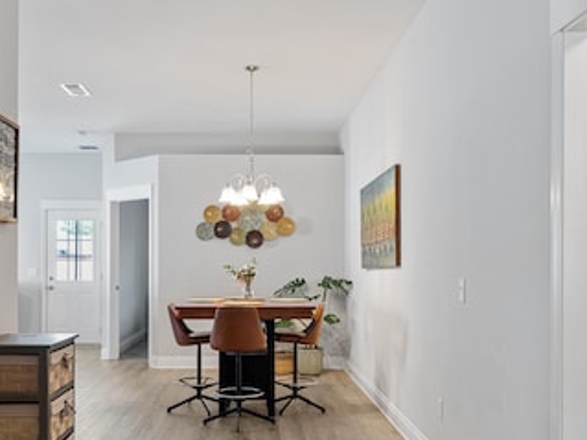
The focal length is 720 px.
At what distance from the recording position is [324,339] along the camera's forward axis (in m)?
8.16

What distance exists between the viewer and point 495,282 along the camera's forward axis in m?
3.20

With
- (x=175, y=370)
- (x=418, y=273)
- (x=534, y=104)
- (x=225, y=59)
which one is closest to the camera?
(x=534, y=104)

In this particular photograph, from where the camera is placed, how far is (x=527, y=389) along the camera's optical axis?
9.27 feet

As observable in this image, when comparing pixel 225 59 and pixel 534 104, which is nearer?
pixel 534 104

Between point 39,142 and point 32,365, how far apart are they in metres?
7.36

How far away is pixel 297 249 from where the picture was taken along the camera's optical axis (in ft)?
27.4

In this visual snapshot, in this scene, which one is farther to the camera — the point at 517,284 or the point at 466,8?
the point at 466,8

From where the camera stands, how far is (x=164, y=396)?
6.39m

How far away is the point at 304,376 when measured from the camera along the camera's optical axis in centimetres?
751

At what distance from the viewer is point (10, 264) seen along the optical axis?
127 inches

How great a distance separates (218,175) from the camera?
27.5 ft

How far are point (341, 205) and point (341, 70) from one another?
2.53 meters

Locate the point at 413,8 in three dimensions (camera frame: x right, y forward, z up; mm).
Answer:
(755, 4683, 1338)

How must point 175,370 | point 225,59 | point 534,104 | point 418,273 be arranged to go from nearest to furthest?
point 534,104 < point 418,273 < point 225,59 < point 175,370

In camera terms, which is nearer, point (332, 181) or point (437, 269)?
point (437, 269)

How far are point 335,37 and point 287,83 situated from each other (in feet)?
4.48

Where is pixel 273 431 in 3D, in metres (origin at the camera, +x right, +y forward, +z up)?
(-0.14, 5.07, -1.50)

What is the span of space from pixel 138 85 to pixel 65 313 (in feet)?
15.7

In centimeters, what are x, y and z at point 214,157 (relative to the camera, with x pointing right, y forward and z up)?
(-92, 843, 72)

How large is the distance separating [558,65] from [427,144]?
1.90 meters

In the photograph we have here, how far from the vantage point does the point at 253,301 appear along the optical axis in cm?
621

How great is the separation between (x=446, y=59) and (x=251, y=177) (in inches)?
160
